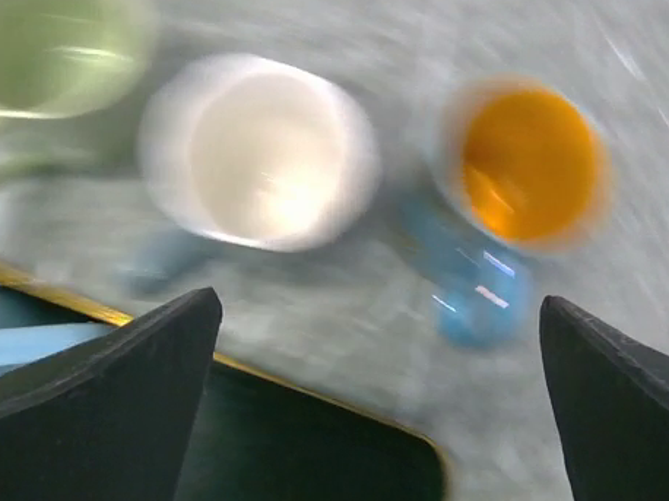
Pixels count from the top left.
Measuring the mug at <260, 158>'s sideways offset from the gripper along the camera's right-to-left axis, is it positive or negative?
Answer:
positive
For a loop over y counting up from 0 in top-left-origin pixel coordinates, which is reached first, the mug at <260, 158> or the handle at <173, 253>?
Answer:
the mug
